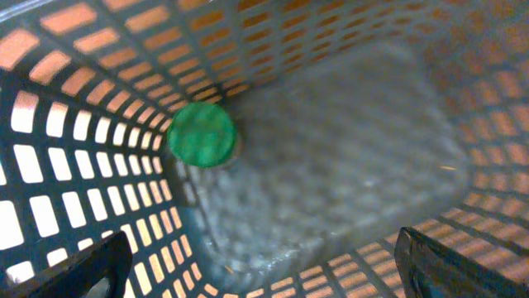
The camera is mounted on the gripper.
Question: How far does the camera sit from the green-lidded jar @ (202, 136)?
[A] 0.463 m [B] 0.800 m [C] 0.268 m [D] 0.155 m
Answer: C

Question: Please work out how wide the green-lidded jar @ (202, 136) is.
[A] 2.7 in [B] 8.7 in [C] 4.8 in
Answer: A

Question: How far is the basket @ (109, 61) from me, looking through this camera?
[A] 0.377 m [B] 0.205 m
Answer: B

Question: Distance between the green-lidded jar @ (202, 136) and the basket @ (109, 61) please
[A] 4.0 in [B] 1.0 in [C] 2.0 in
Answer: A

